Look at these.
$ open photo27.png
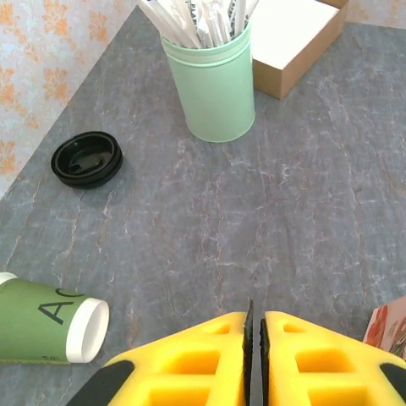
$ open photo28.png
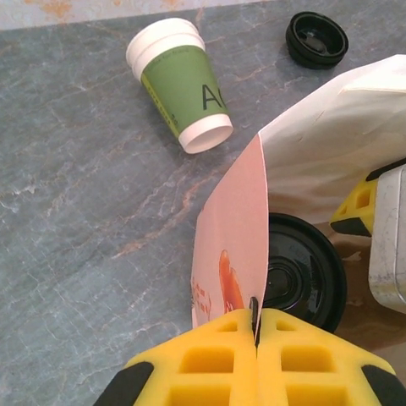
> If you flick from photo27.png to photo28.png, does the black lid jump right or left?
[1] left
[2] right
2
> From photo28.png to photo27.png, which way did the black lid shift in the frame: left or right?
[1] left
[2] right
1
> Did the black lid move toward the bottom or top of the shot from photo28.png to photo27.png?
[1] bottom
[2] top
1
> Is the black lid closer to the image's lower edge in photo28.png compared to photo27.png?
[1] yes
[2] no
2
